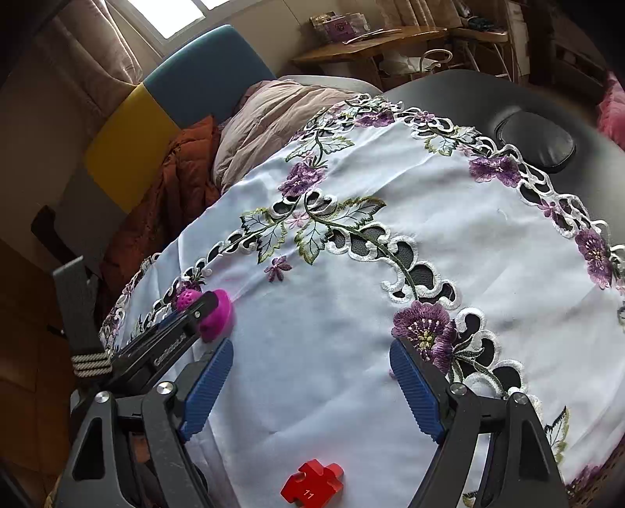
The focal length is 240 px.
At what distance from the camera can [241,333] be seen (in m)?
0.22

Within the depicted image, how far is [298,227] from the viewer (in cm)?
25.0

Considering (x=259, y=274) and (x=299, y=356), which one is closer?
(x=299, y=356)

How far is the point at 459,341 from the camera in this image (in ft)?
0.44

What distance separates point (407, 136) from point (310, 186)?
140mm

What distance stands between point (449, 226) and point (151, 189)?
0.80 meters

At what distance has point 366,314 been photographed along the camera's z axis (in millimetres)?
177

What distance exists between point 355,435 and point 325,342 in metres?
0.08

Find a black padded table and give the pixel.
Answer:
(508, 97)

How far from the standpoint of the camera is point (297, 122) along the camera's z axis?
39.3cm

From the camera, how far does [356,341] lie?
17.0cm

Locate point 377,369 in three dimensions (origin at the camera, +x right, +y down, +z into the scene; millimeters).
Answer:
(46, 67, 154)

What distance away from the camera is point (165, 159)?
0.54 meters

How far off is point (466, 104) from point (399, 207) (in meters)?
0.24

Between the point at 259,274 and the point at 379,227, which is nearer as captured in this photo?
the point at 379,227

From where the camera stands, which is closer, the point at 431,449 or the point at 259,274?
the point at 431,449

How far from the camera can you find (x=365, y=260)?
19.9 cm

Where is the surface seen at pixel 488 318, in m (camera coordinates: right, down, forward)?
(0.123, 0.031, 0.130)
